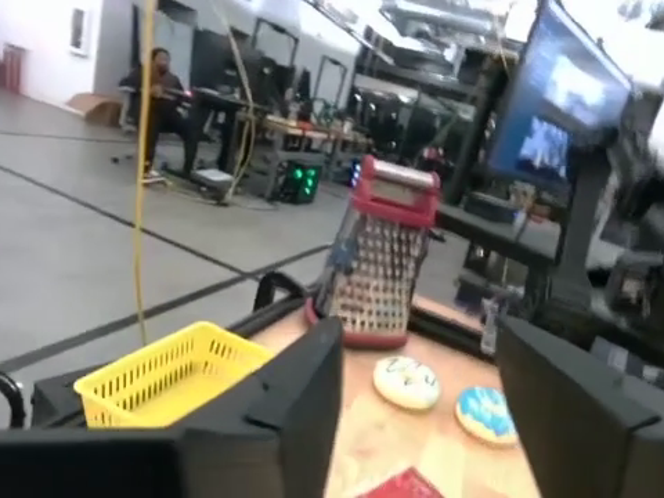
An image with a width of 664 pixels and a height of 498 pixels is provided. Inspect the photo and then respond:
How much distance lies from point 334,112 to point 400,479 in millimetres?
5225

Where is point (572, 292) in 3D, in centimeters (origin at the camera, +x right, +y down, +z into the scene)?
(35.8, 6.5, 63.5)

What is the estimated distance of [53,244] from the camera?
259.5cm

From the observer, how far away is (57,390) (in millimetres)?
804

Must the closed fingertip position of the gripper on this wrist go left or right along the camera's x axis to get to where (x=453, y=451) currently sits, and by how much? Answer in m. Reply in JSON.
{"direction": "right", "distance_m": 0.107}

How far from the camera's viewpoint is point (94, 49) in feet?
17.94

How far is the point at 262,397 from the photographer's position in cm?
6.8

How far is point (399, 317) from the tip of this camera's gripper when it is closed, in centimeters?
53.1

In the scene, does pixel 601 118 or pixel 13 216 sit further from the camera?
pixel 13 216

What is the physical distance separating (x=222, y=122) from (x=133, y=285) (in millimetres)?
2535

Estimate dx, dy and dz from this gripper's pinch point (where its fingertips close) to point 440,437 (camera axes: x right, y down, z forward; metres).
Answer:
(0.098, 0.187, 0.370)

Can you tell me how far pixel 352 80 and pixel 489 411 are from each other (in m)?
5.20

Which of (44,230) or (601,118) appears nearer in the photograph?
(601,118)

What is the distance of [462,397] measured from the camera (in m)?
0.52

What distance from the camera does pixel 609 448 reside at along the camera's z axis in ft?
0.19

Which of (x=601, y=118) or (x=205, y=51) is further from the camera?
(x=205, y=51)

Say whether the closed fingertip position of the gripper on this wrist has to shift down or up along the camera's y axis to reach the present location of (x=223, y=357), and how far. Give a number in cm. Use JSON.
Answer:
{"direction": "down", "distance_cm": 9.2}

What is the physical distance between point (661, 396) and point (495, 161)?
1.05 metres

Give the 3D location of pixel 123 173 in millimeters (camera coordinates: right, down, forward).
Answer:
(-1877, -685, 4276)

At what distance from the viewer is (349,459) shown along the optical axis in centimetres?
41.7

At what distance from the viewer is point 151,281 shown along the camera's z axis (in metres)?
2.47

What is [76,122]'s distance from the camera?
5.52 metres

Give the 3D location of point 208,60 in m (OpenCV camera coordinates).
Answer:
(-1.069, -1.651, 4.048)

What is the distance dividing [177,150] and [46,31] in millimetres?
2295

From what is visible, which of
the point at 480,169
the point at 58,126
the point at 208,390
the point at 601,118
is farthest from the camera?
the point at 58,126

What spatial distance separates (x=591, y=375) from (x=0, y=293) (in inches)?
96.29

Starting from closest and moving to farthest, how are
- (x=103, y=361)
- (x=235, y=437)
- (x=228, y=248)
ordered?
1. (x=235, y=437)
2. (x=103, y=361)
3. (x=228, y=248)
